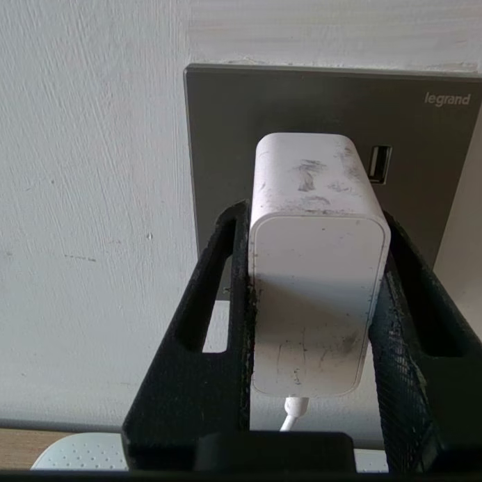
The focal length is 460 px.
Could you tell me how long the small white rounded adapter is in the real world, in centimetres?
=> 7.1cm.
When you look at this picture and think about how far things are from the camera, which would you say is nearer, the small white rounded adapter or the dark grey square wall socket?
=> The small white rounded adapter.
teleop here, will the small white rounded adapter fit between the pads at 1cm open? Return a boolean.
=> False
